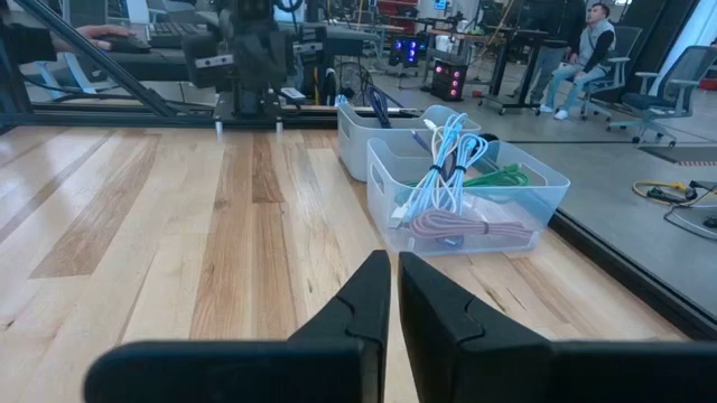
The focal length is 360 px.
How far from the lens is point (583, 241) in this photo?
15.98 inches

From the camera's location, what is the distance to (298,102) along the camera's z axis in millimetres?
743

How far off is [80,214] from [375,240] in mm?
316

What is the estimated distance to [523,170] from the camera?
1.419ft

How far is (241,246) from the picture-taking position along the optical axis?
36.0 cm

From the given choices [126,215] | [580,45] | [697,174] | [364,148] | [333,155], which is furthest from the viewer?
[580,45]

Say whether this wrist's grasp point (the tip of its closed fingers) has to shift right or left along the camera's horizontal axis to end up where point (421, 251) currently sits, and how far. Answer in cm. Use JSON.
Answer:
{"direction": "right", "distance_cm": 5.3}

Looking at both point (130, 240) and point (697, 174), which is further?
point (697, 174)

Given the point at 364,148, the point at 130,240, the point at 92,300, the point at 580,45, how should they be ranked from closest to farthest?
1. the point at 92,300
2. the point at 130,240
3. the point at 364,148
4. the point at 580,45

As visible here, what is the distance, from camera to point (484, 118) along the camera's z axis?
14.393ft

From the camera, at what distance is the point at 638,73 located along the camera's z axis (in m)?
4.189

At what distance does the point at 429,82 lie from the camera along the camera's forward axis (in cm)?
484.0

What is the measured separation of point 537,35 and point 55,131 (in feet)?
15.536

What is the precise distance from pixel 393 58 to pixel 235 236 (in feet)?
15.774

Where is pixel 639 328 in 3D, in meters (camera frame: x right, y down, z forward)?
(0.242, 0.109, 0.310)

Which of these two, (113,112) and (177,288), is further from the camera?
(113,112)

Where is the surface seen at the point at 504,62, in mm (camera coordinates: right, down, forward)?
(1829, -1761, 4539)

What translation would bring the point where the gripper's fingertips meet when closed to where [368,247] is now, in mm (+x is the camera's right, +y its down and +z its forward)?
(-1, 29, 269)

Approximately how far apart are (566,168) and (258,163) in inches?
130.77

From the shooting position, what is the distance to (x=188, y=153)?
1.800 ft

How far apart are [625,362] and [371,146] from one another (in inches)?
16.11

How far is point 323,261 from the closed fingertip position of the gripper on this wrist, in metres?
0.251

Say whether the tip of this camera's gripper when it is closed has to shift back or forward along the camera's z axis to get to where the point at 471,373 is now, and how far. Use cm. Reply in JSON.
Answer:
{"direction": "back", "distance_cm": 5.5}

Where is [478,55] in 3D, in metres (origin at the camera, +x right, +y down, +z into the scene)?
(1.549, -1.900, 4.675)

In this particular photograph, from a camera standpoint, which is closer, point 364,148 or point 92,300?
point 92,300

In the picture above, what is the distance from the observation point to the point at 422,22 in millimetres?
4442

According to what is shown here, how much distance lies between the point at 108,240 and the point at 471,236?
1.182 feet
